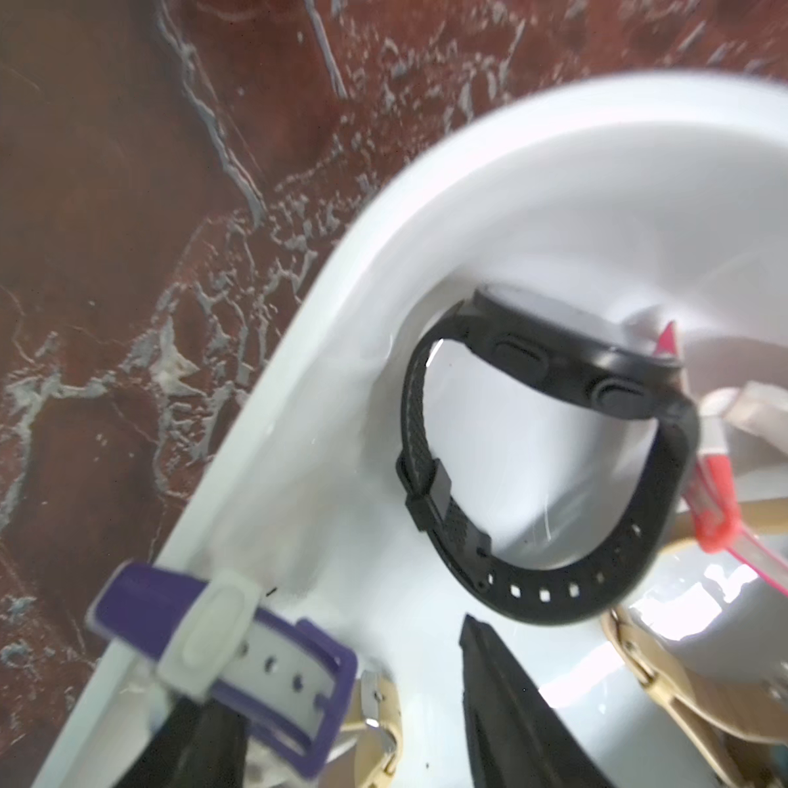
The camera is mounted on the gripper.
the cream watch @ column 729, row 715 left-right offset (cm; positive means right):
9.2
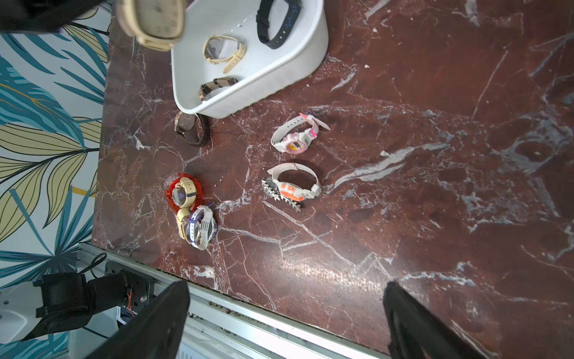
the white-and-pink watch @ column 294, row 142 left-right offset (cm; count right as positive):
1.3
